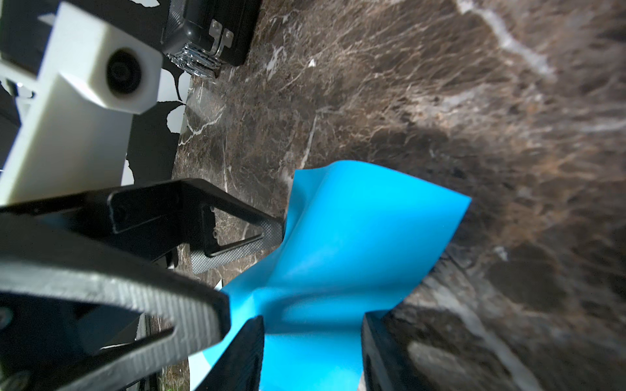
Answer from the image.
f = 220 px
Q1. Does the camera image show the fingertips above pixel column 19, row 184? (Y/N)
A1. N

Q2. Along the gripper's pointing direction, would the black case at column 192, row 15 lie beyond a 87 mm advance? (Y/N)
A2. Y

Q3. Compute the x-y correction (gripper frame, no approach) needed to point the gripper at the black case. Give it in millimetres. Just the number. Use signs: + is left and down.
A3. [+117, -144]

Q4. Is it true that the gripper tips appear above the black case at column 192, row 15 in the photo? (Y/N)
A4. N

